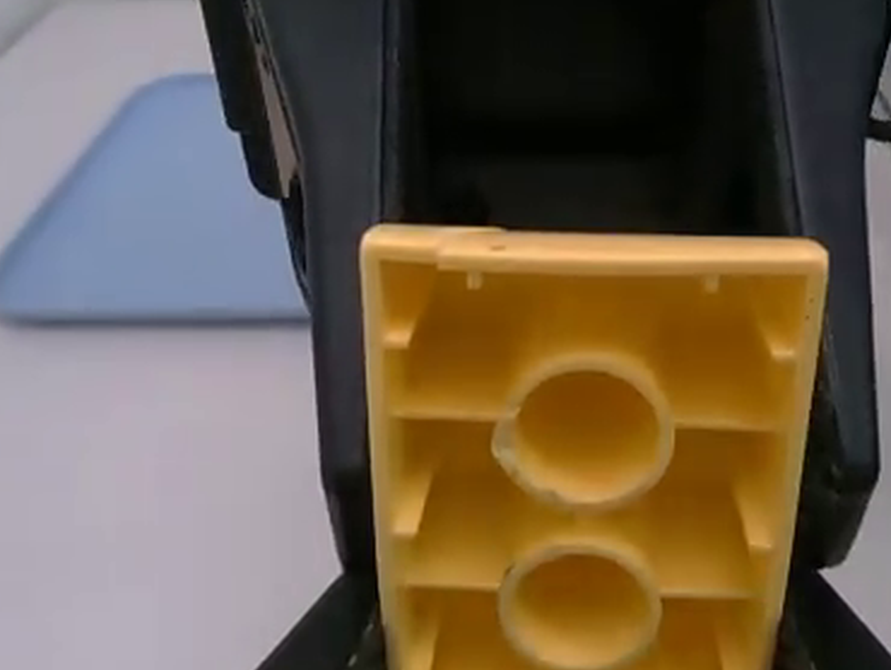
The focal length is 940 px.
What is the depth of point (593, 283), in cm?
6.8
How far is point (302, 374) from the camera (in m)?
0.453
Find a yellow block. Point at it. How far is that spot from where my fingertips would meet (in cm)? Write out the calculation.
Where the fingertips would meet: pixel (564, 586), depth ≈ 9.5 cm
Yellow block: pixel (591, 403), depth ≈ 7.3 cm
Ahead = object depth - fingertip depth = 7.3 - 9.5 = -2.2 cm
Right of the fingertips ≈ 0.2 cm
Down from the fingertips ≈ -2.2 cm
Straight-line distance = √(ahead² + right² + down²) = √((-2.2)² + 0.2² + (-2.2)²) = 3.1 cm
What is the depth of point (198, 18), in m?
0.795
